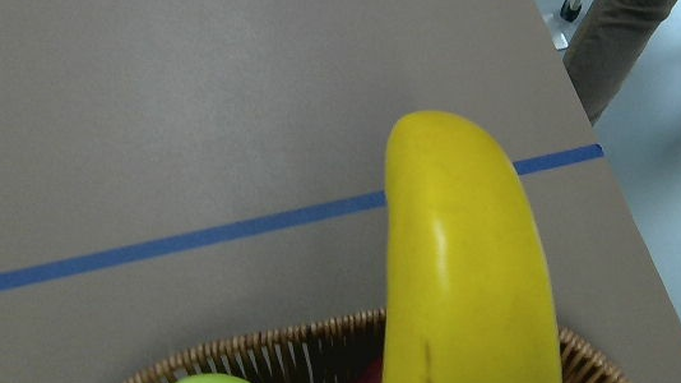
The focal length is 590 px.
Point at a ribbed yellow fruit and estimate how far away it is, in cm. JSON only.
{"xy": [472, 372], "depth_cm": 12.3}
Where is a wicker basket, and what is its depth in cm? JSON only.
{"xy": [301, 365], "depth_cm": 28.8}
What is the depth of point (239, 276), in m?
0.336
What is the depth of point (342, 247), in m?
0.349
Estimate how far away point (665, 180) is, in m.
1.352
